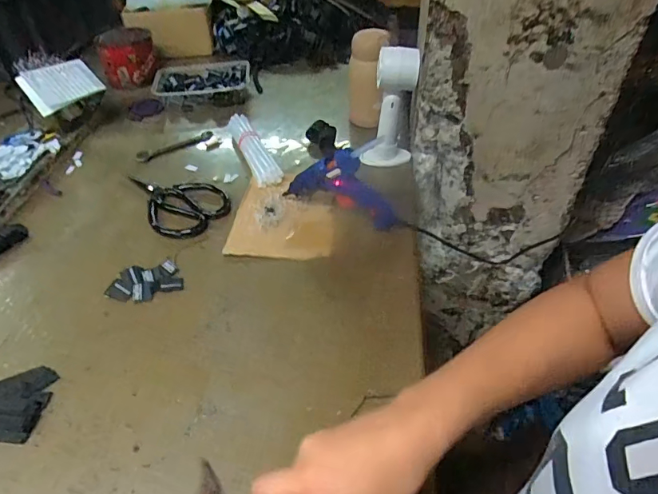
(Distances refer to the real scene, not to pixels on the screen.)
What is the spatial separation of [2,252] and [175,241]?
20.7 cm

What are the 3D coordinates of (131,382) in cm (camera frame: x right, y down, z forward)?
(-18.5, 12.6, 43.7)

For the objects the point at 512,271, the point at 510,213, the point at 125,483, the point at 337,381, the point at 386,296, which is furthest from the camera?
the point at 512,271

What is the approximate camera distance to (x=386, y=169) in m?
0.68

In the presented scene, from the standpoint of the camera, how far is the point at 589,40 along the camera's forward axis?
0.48 meters

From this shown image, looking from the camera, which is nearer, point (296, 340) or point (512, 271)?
point (296, 340)

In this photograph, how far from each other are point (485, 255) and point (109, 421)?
0.53m

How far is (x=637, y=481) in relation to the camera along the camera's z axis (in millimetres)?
217

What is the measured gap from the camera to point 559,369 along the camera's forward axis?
35.9 cm

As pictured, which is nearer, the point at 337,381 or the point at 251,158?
the point at 337,381

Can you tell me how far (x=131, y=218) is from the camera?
2.039ft

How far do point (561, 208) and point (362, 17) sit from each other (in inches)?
26.91

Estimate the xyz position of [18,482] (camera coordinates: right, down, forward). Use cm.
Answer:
(-24.5, 18.6, 37.0)

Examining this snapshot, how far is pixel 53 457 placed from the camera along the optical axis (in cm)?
38.5

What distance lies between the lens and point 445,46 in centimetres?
49.7

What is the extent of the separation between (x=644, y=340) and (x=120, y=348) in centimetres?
43.9

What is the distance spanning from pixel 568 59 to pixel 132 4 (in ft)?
2.95

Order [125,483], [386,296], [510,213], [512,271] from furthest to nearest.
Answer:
[512,271] > [510,213] > [386,296] > [125,483]

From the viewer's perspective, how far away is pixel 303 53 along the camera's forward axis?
1.00 m

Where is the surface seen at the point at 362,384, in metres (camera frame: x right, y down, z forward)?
(0.031, 0.125, 0.425)

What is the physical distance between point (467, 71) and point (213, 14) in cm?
73.3

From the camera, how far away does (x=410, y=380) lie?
0.43 metres

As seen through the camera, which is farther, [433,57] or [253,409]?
[433,57]
